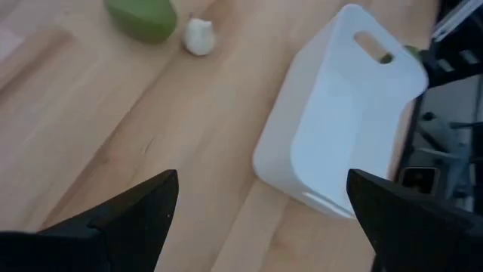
Verify: width of the garlic bulb at (x=198, y=38) > 3 in? Answer yes or no.
Answer: no
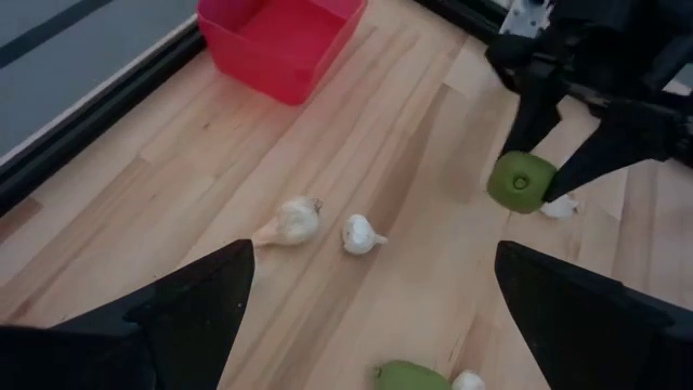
Verify: width of the green fruit at (x=523, y=173) > 3 in? Answer yes or no.
Answer: no
